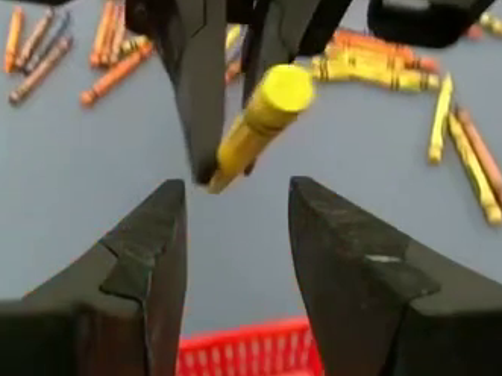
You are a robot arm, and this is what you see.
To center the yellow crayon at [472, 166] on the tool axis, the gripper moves 7.6 inches to the right and 3.8 inches down.
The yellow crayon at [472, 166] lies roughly 12.3 inches from the fingertips.
